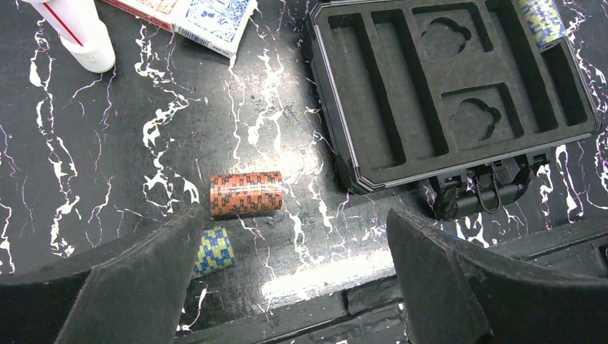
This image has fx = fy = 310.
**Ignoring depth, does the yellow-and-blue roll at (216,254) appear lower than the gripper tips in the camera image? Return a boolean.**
True.

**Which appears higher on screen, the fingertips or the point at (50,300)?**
The fingertips.

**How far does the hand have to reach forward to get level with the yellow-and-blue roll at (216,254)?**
About 4 cm.

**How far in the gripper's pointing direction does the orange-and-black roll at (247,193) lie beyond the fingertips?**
About 9 cm.

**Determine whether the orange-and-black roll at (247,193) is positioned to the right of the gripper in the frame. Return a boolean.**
False

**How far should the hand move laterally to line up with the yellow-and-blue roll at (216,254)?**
Left 7 cm.

